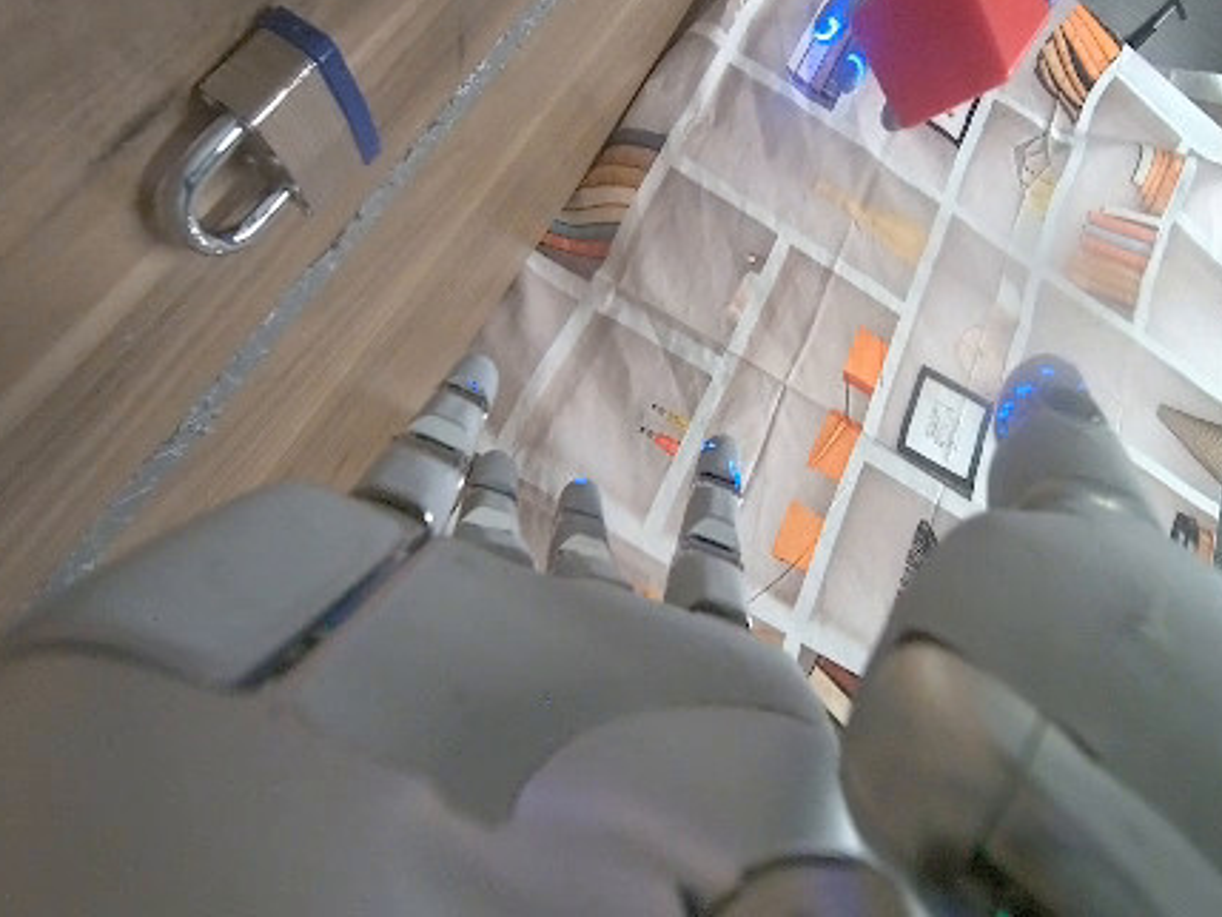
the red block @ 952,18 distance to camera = 0.189 meters
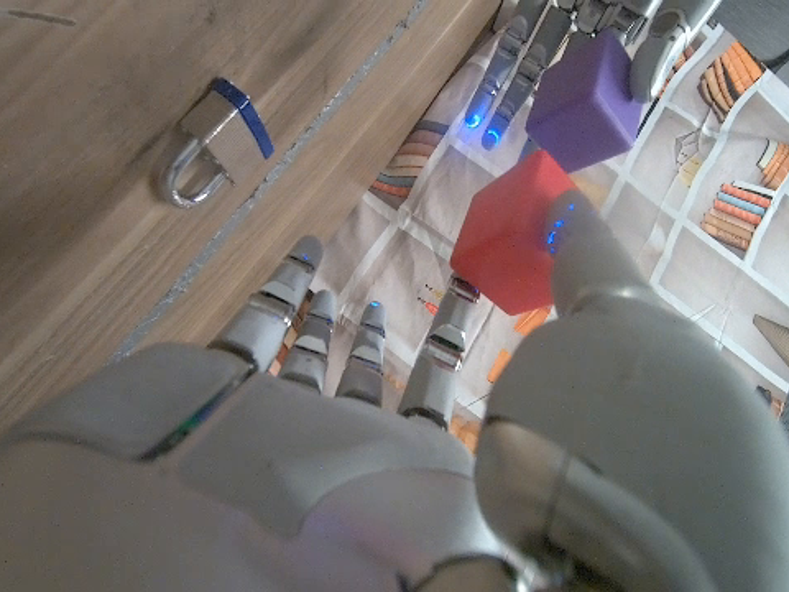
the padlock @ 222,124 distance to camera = 0.217 meters
